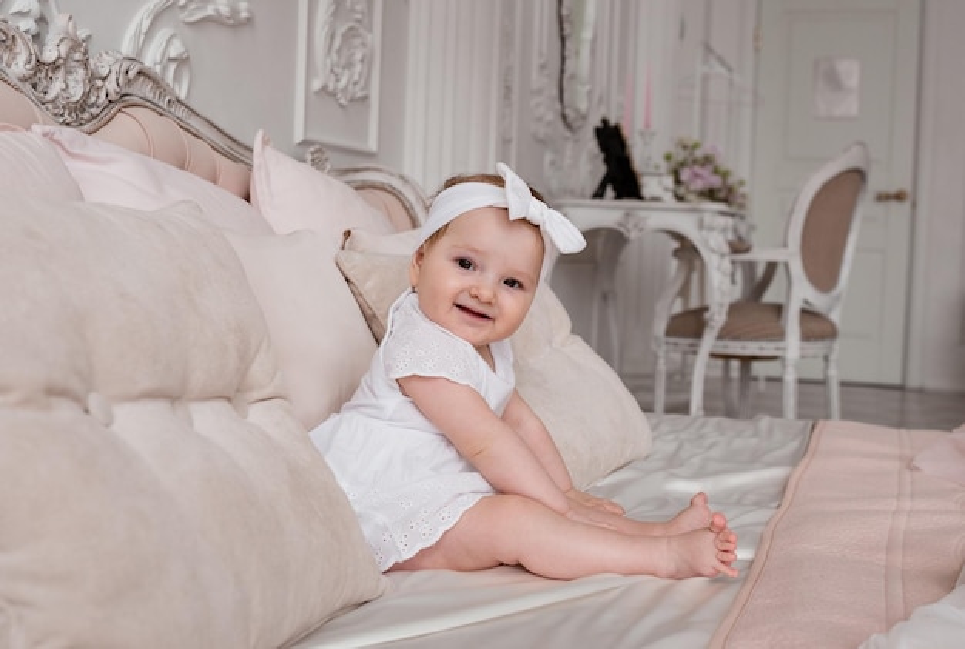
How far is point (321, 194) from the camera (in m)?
1.95
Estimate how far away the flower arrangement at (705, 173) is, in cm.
440.6
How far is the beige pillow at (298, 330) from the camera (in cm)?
143.2
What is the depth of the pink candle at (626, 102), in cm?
452.0
